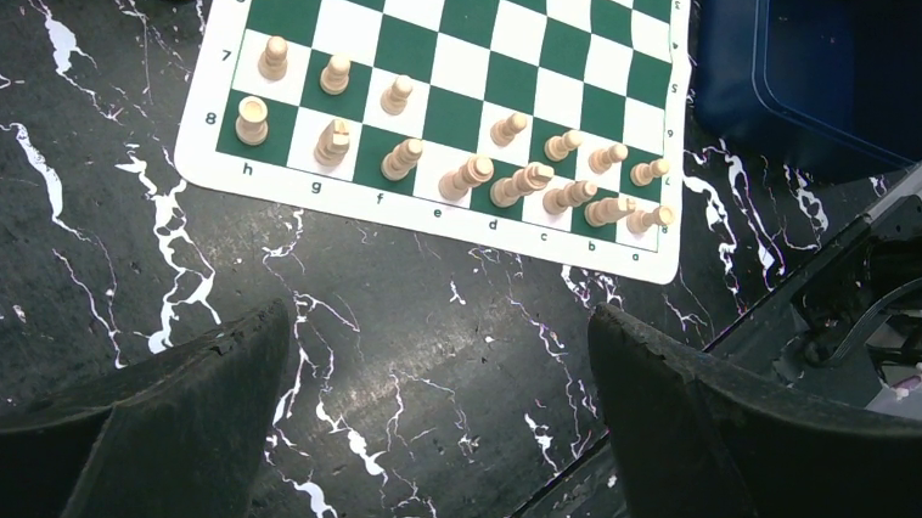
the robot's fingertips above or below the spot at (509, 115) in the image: below
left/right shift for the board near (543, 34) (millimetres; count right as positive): 70
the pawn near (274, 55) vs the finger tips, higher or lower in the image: higher
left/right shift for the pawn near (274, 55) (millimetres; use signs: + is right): -87
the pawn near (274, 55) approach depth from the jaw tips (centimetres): 17
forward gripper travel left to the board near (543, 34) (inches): 10
